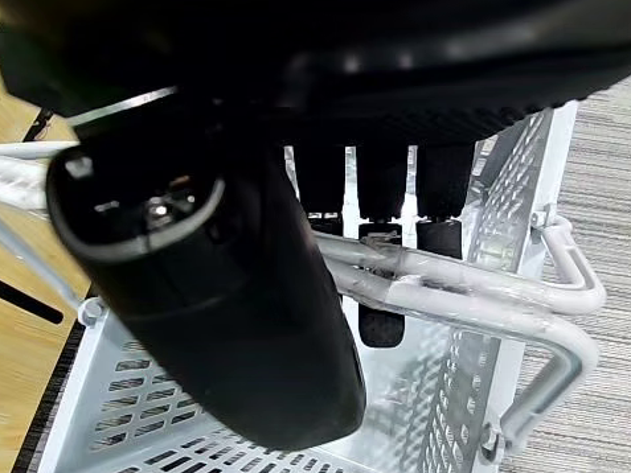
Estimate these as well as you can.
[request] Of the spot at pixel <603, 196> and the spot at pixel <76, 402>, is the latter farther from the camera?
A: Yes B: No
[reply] B
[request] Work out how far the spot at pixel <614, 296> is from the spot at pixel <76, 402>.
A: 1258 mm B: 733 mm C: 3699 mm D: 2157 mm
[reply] B
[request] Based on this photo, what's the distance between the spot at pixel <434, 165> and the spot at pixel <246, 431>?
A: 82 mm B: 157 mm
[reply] A
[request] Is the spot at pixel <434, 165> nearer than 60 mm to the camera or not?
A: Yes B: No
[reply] B
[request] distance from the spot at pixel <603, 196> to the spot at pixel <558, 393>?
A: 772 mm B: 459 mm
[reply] A
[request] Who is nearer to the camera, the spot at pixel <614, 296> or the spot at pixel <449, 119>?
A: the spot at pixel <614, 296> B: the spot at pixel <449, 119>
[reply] B
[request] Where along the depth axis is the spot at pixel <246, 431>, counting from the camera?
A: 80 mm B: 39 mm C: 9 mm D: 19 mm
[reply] A
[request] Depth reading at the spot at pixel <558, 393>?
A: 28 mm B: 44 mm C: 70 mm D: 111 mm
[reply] D
